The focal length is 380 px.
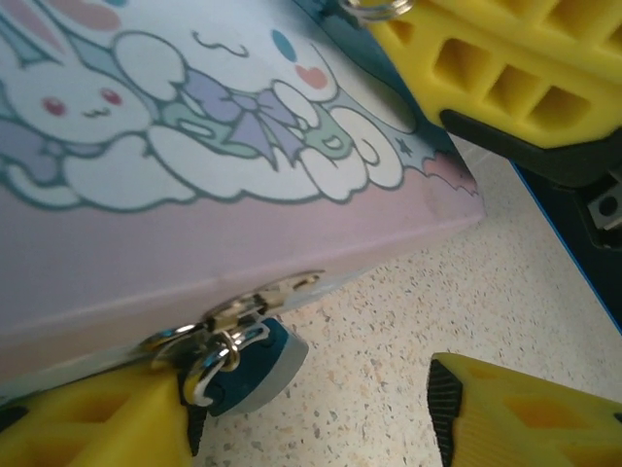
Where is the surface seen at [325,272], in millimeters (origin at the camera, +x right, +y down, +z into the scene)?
(2, 6, 60)

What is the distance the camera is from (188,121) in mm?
49

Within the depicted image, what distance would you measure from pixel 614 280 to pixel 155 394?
24.59 inches

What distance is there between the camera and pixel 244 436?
0.359 feet

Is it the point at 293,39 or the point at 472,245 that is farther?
the point at 472,245

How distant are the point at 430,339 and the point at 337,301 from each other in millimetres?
63

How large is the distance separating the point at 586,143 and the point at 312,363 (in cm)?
10.6

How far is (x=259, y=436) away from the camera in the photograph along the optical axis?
11.2 centimetres

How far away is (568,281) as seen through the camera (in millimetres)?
416

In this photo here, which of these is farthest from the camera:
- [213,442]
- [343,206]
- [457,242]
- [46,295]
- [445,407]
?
[457,242]

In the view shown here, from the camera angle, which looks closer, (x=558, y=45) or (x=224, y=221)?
(x=224, y=221)

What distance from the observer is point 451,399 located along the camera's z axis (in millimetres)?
79

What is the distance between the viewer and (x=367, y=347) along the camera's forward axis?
6.31 inches

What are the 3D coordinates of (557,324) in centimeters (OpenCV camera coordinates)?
(21.4, 7.9, 32.5)

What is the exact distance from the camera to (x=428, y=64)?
0.080m

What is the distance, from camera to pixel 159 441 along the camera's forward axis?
0.226ft

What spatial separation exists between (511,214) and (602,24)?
1.224ft
